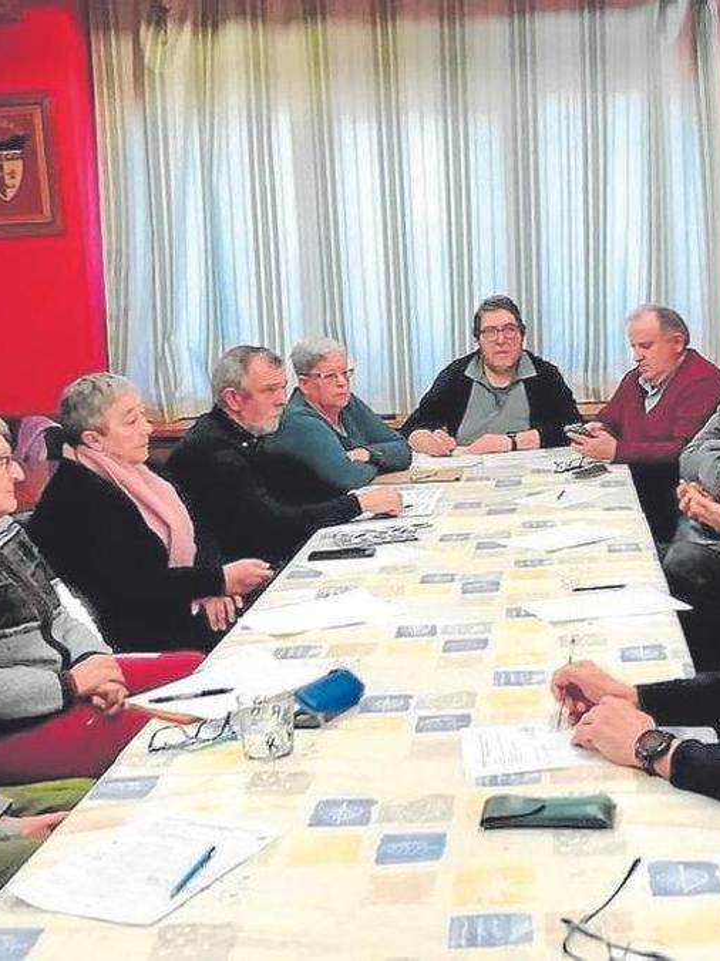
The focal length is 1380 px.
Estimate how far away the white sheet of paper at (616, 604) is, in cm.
265.2
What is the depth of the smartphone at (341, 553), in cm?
327.1
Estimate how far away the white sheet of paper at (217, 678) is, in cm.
222.9
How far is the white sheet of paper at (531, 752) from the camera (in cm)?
186.5
